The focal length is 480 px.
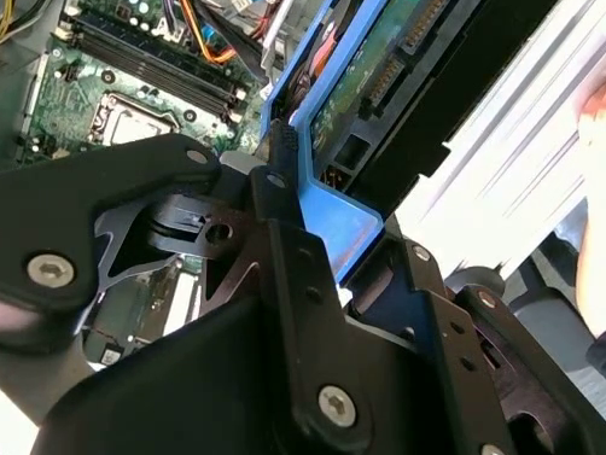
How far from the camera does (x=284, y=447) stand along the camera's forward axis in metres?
0.06

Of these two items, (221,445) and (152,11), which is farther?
(152,11)

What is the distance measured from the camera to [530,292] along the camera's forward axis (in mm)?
719

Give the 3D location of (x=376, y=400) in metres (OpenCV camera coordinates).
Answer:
(0.012, 0.027, 0.077)

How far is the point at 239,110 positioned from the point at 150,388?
36.6cm

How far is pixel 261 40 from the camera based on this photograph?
0.34 metres

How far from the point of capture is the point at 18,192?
74 millimetres

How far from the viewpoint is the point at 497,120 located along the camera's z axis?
17.67 inches

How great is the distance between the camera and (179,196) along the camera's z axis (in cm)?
10.1

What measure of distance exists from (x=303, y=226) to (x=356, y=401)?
4.5 cm

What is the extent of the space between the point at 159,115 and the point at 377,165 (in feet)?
1.07

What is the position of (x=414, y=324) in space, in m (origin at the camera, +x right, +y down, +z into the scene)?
(0.023, 0.020, 0.101)

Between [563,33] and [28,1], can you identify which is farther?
[563,33]

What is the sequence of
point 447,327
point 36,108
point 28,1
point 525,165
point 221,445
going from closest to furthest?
point 221,445, point 447,327, point 28,1, point 36,108, point 525,165

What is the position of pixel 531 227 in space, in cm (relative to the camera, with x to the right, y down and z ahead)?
(24.4, 0.0, 51.6)

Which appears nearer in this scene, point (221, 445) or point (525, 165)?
point (221, 445)

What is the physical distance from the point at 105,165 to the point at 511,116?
17.16 inches

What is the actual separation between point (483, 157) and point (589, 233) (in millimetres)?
163

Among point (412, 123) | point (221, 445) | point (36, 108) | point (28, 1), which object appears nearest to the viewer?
point (221, 445)

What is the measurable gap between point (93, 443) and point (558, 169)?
1.685 feet

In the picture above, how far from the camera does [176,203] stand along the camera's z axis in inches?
4.04

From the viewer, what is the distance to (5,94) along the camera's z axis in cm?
35.4

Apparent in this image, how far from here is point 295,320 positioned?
2.93 inches
